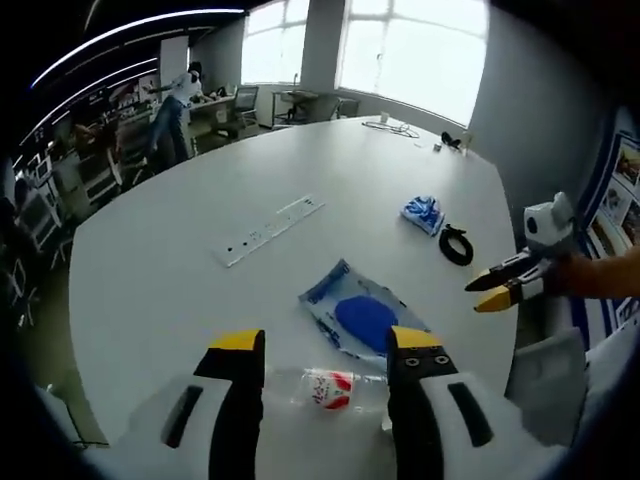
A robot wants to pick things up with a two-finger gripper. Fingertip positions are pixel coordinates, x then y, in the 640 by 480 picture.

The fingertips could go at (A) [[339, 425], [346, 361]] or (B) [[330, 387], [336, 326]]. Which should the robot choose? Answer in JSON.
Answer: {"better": "A", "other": "finger_hits_object"}

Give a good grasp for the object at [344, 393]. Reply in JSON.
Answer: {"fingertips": [[322, 417], [331, 366]]}

